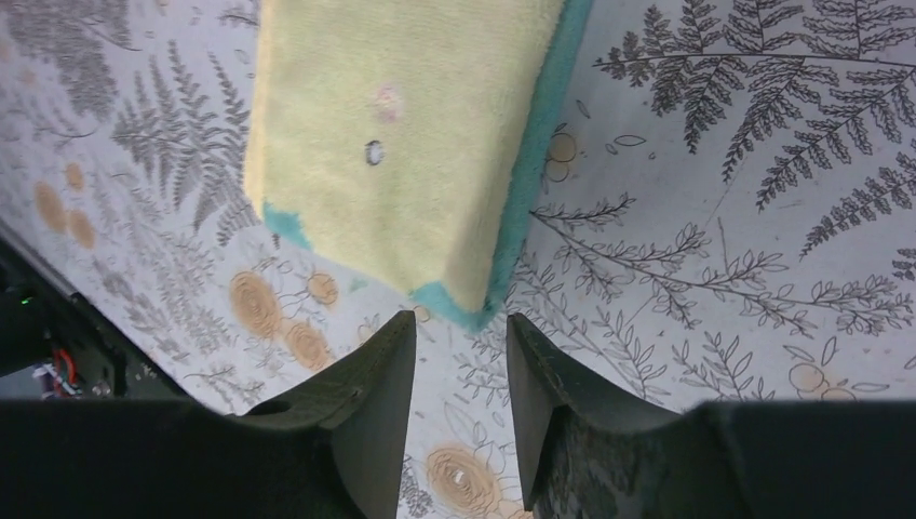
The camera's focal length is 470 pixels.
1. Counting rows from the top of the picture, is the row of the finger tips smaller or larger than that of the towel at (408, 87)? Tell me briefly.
The row number is larger for the finger tips.
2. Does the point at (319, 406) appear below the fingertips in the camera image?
Yes.
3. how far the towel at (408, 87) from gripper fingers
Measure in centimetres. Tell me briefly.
Distance from the fingertips to the towel: 8.1 cm.
